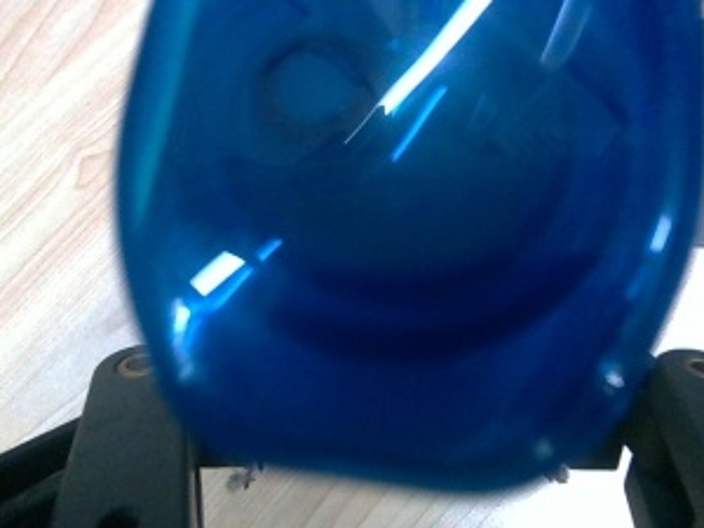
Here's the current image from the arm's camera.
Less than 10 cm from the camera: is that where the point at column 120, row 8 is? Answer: No
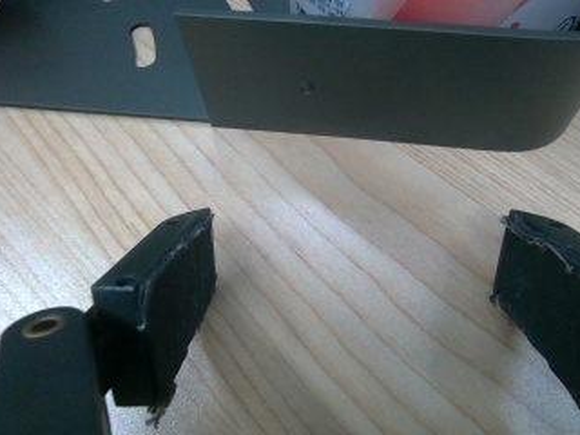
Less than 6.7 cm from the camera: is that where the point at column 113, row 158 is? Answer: No
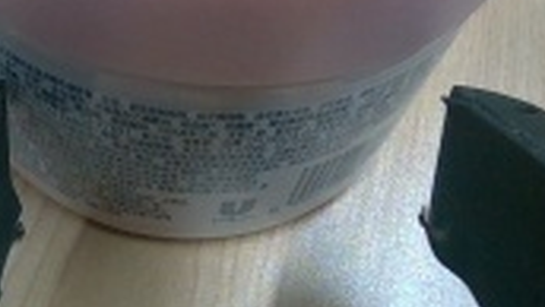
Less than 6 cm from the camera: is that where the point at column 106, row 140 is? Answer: No
